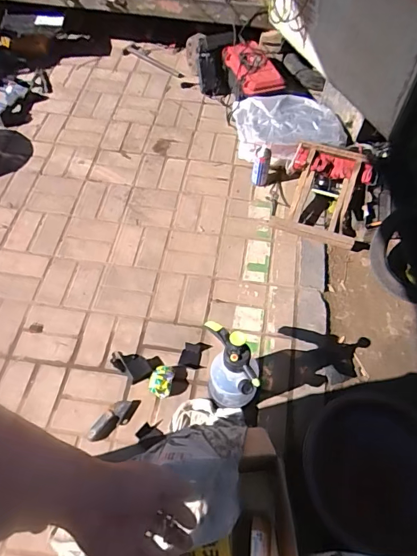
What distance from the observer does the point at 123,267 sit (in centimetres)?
151.9

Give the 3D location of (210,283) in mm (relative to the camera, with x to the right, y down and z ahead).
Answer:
(9, 21, 1487)

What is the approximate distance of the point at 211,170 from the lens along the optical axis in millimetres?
1822

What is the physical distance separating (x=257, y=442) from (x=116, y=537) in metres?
0.713

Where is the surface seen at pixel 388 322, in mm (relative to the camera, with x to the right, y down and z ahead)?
(630, 158, 1425)

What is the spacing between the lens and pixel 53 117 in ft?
6.526

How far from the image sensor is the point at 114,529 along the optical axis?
0.370 meters

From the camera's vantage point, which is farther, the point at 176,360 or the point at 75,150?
the point at 75,150

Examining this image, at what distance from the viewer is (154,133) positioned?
1.958m

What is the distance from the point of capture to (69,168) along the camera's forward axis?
5.910 feet

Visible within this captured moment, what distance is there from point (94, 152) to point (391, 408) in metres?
1.555

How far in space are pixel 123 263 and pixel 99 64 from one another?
1.333m

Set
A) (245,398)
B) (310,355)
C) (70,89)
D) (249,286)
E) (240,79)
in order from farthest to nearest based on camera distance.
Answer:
(70,89) > (240,79) > (249,286) > (310,355) > (245,398)

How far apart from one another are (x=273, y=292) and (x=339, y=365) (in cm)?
33.5

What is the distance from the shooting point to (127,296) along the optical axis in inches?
57.03

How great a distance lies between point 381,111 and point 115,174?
1.068 m

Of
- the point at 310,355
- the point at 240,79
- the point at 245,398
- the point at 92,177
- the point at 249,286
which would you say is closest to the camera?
the point at 245,398

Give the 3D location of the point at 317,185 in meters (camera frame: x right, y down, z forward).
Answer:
(0.457, -0.386, 1.734)

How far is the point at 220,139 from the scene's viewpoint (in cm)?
194.1

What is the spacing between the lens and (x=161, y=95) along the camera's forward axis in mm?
2169

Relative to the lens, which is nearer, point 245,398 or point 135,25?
point 245,398

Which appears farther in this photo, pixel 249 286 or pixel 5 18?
pixel 5 18

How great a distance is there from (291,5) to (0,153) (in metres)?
1.390
